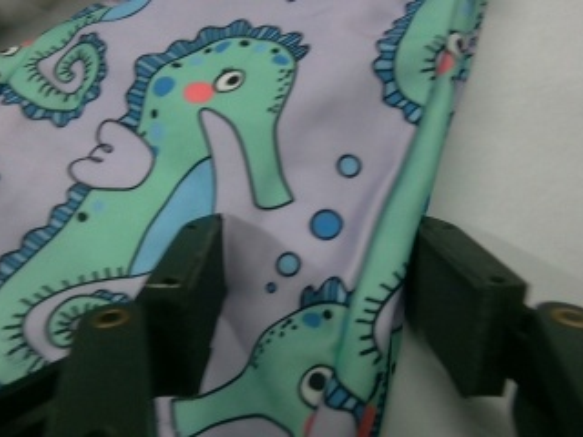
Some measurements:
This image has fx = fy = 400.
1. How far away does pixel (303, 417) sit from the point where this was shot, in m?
That's 0.079 m.
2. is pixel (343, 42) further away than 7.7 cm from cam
Yes.
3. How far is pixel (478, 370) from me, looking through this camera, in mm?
Close to 69 mm.
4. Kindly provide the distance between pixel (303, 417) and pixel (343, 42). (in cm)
Looks like 10.4 cm.
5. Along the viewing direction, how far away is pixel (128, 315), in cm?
It's 6.6 cm away.
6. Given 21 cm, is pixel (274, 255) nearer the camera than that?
Yes.
